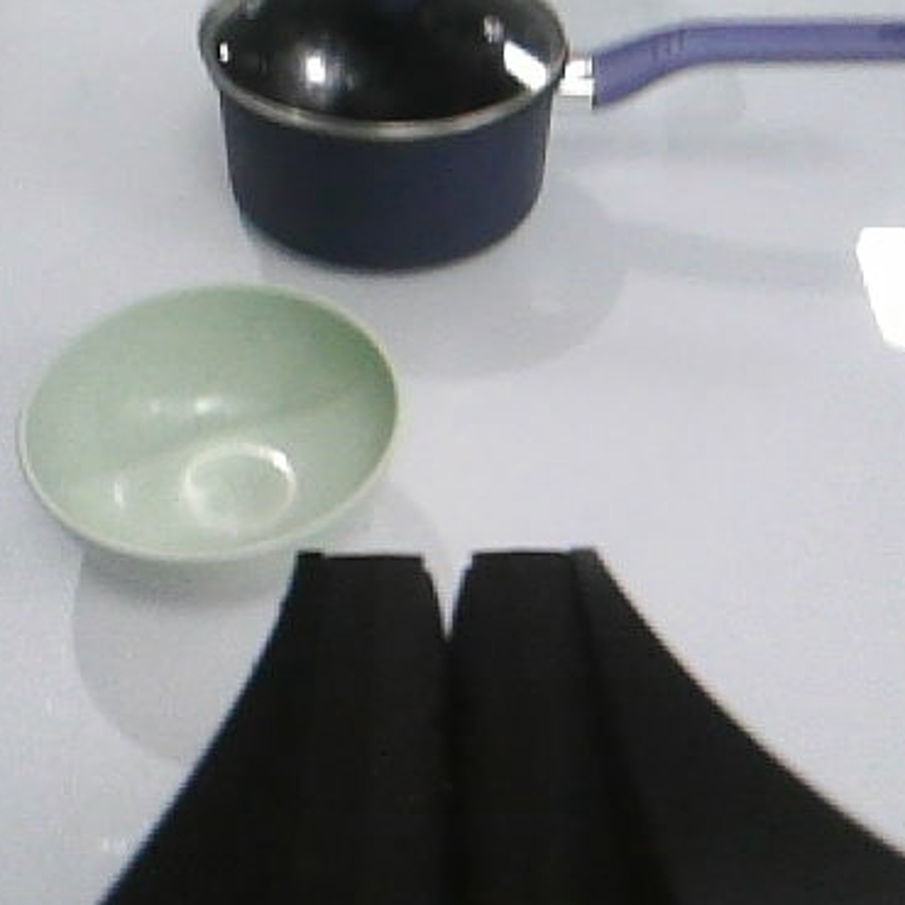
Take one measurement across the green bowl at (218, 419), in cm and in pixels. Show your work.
Actual size ~ 13.6 cm
Edges: (20, 424), (395, 424)
Size in pixels = 395 - 20 = 375 px
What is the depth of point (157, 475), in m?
0.487
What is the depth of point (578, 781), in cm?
8.4
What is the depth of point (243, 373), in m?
0.514
